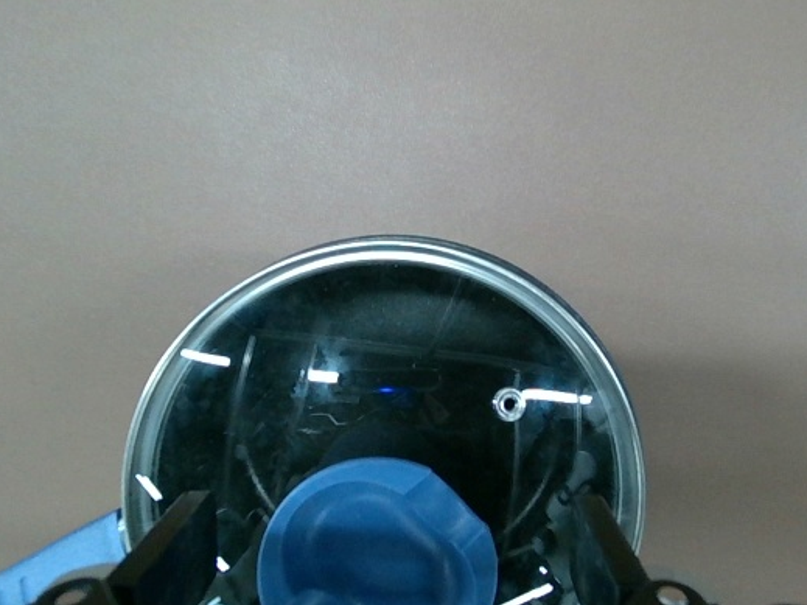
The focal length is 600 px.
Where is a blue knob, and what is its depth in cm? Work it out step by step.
Location: (375, 556)
Edges: (260, 552), (495, 552)
Size in the image = 495 − 260 = 235 px
True size ≈ 6.1 cm
Distance from the camera = focal length × true size / size in the image = 600 × 6.1 / 235 = 15.6 cm
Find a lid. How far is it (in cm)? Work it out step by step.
Location: (406, 349)
Edges: (128, 440), (638, 440)
Size in the image = 638 − 128 = 510 px
True size ≈ 17.1 cm
Distance from the camera = focal length × true size / size in the image = 600 × 17.1 / 510 = 20.1 cm
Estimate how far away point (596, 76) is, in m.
0.276
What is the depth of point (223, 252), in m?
0.277
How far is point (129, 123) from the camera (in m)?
0.272
